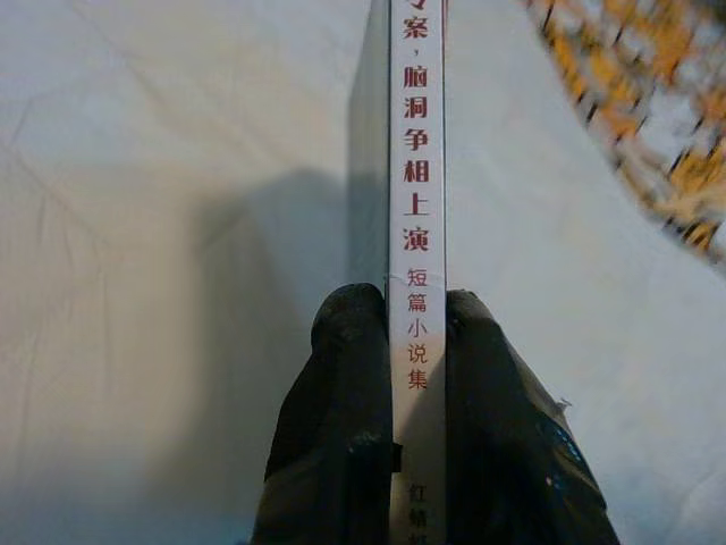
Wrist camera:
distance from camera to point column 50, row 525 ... 15.5 centimeters
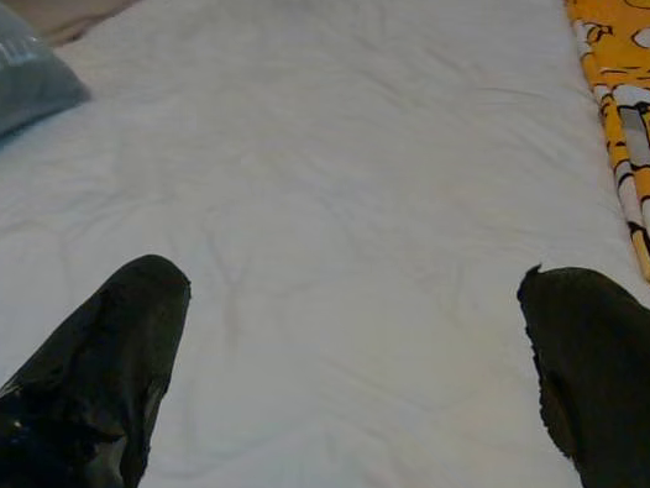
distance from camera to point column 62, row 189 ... 44.2 centimeters
